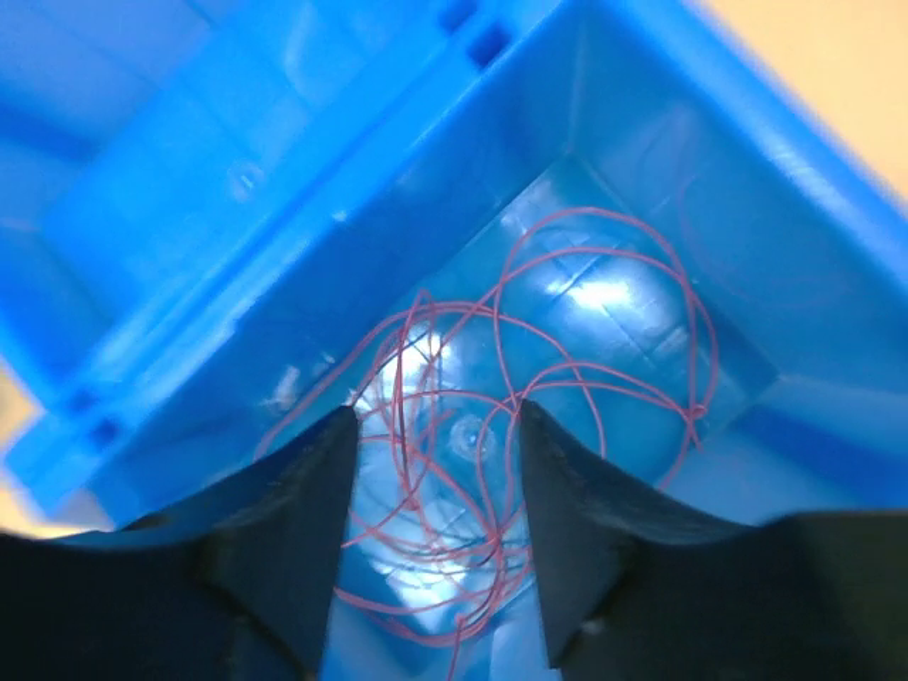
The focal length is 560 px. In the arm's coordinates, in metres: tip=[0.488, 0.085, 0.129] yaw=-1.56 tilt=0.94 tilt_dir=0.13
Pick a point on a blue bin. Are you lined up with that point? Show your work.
Blue bin: at (322, 159)
Spot straight below the gripper: (480, 400)
Gap right in the image ≈ -0.023 m
Gap up in the image ≈ 0.063 m
Image right, in the arm's axes = (cos(yaw), sin(yaw)) = (cos(-1.56), sin(-1.56)) = (0.011, -1.000)
Image up, in the arm's axes = (-sin(yaw), cos(yaw)) = (1.000, 0.011)
Move = gap right · image right + gap up · image up = -0.023 · (0.011, -1.000) + 0.063 · (1.000, 0.011) = (0.063, 0.024) m
Target = tip + move = (0.488, 0.085) + (0.063, 0.024) = (0.551, 0.109) m
Length of the move = √(0.063² + 0.024²) = 0.067 m
Lined up (within 0.02 m)? 0.067 ≥ 0.02, so no
